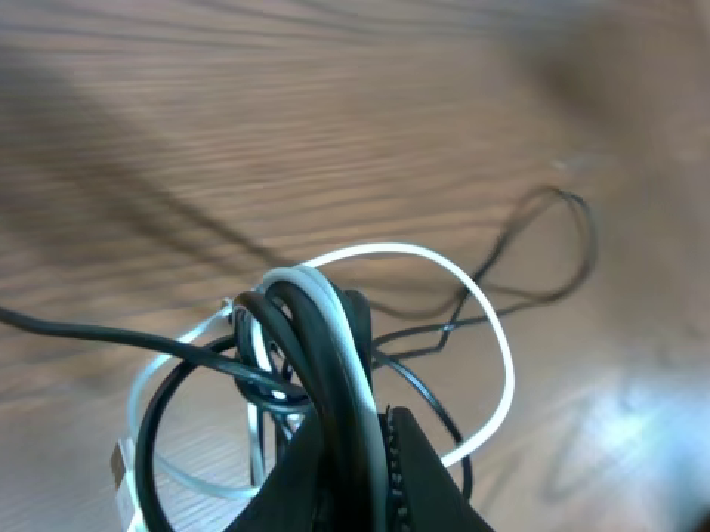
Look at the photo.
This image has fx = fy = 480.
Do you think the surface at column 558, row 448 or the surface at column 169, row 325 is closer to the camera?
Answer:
the surface at column 169, row 325
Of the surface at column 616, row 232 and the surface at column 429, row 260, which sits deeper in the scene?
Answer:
the surface at column 616, row 232
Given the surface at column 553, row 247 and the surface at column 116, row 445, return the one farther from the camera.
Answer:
the surface at column 553, row 247
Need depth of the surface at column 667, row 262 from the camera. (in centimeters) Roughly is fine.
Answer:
approx. 58 centimeters
